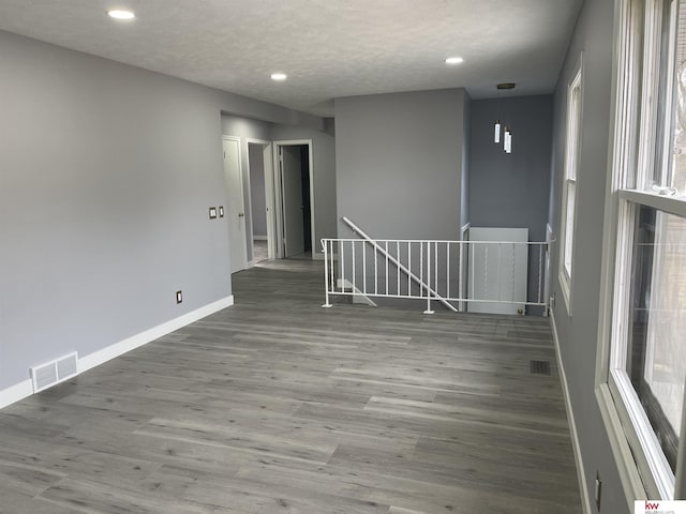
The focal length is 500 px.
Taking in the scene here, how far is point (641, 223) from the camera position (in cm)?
153

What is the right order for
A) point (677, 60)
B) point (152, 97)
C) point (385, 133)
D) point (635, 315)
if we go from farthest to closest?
point (385, 133) > point (152, 97) > point (635, 315) > point (677, 60)

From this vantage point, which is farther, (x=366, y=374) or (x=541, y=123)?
(x=541, y=123)

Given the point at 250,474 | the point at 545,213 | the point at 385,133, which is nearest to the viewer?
the point at 250,474

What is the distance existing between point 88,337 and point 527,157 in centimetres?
619

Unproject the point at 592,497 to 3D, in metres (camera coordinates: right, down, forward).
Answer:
(1.03, 1.00, 2.06)

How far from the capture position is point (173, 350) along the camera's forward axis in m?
4.58

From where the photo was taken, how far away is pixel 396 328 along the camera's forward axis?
16.6 ft

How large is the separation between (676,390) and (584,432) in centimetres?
128

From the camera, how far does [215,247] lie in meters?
5.91

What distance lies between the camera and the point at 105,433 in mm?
3084

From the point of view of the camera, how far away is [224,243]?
6066 mm

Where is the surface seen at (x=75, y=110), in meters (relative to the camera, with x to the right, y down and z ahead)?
(-2.14, -1.17, 3.99)

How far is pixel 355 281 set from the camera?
672 centimetres

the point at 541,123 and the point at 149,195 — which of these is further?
the point at 541,123

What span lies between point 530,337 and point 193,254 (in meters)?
3.59

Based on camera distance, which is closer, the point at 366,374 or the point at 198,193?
the point at 366,374

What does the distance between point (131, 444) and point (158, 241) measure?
2.46 m

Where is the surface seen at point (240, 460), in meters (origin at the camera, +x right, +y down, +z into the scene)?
(-0.56, 1.12, 2.74)

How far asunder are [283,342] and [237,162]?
177 inches

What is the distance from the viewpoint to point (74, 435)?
307 cm

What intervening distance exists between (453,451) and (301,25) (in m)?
2.91

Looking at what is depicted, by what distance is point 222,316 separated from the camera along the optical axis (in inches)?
224
